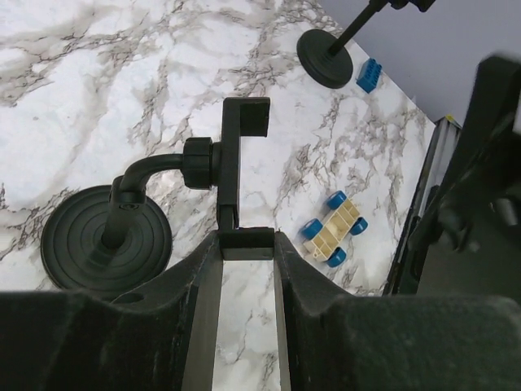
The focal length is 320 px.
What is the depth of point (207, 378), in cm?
9.7
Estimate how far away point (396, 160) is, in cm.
56.2
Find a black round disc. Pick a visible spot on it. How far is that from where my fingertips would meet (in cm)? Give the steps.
Where the fingertips would meet: pixel (249, 239), depth ≈ 14.9 cm
Black round disc: pixel (78, 262), depth ≈ 27.3 cm
Ahead = object depth - fingertip depth = 27.3 - 14.9 = 12.4 cm
Right of the fingertips ≈ -15.3 cm
Down from the fingertips ≈ 3.6 cm
Distance = √(ahead² + right² + down²) = √(12.4² + (-15.3)² + 3.6²) = 20.0 cm
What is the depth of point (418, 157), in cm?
59.7
